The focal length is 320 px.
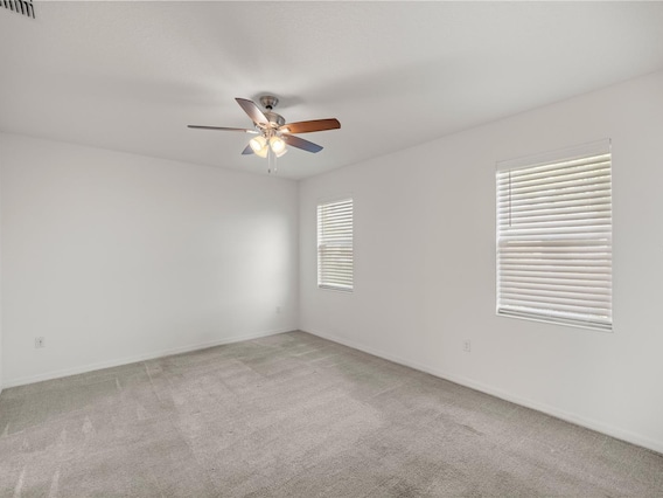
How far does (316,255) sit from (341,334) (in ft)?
4.51

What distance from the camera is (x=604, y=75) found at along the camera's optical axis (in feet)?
7.71

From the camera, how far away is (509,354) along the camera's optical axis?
121 inches

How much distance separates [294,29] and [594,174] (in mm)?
2523

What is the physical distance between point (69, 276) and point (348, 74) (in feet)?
12.6

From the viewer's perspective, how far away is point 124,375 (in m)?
3.70

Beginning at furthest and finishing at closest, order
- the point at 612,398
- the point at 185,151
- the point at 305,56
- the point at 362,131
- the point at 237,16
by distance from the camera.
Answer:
the point at 185,151, the point at 362,131, the point at 612,398, the point at 305,56, the point at 237,16

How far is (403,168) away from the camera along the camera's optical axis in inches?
159

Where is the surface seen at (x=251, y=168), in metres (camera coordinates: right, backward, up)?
(-1.23, -4.97, 1.23)

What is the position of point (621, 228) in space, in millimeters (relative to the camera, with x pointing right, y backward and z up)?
(2189, -2443, 154)

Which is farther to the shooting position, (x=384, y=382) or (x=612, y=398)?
(x=384, y=382)

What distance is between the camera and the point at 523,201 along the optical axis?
3.01m

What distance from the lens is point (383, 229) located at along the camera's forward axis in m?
4.34

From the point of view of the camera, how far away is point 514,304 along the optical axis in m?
3.09

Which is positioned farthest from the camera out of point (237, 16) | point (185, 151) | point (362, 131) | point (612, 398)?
point (185, 151)

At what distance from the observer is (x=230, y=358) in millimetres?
4281

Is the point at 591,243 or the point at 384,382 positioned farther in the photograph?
the point at 384,382

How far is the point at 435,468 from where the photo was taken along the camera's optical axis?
2139mm

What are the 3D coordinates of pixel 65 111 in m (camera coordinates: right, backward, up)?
(-2.39, -2.92, 1.24)

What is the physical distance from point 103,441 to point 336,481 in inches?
71.2

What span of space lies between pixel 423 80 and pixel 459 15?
0.65 m

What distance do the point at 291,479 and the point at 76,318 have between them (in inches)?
131

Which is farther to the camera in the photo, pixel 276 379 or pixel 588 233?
pixel 276 379
